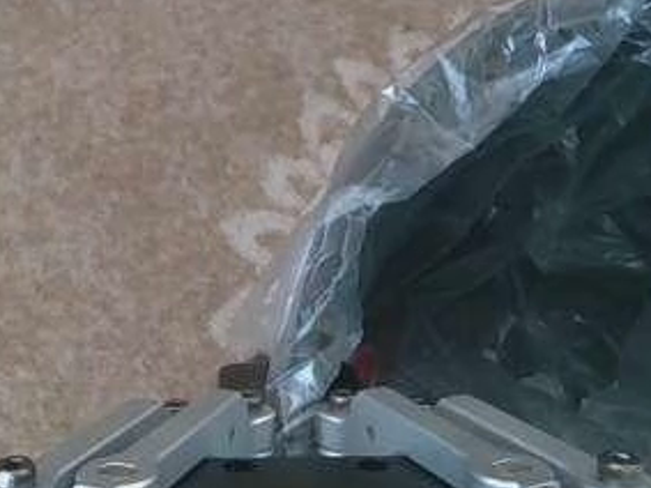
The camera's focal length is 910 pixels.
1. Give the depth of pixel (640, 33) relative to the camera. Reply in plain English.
Relative to the camera, pixel (640, 33) sits at a depth of 201 millimetres.
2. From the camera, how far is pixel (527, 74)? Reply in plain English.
From the lens, pixel (527, 74) is about 188 millimetres away.
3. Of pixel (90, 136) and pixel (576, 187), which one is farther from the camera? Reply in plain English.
Comparing pixel (576, 187) with pixel (90, 136), the object at greater depth is pixel (90, 136).
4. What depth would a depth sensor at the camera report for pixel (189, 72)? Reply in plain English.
Relative to the camera, pixel (189, 72) sits at a depth of 551 millimetres.
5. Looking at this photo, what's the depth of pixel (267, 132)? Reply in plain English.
The distance between the lens and pixel (267, 132) is 545 millimetres.
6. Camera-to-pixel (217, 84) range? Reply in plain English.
The camera depth at pixel (217, 84) is 552 millimetres.
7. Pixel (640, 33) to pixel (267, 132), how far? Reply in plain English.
The distance separating pixel (640, 33) and pixel (267, 132) is roughly 360 millimetres.
